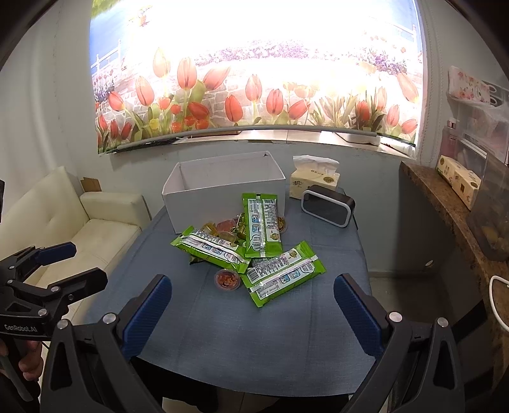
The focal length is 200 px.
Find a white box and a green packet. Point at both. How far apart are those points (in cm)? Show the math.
White box: at (202, 191), depth ~ 41.9 cm
Green packet: at (267, 280), depth ~ 33.5 cm
Difference across the image ~ 21.7 cm
Depth difference = 41.9 - 33.5 = 8.4 cm
Distance = sqrt(difference across the image**2 + depth difference**2) = sqrt(21.7**2 + 8.4**2) = 23.3 cm
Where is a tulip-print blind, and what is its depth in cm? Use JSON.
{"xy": [177, 69], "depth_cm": 51.1}
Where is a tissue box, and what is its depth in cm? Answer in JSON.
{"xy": [303, 178], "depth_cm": 52.6}
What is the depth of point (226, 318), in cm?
30.3
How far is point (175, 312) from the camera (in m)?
0.31
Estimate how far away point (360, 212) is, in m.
0.75
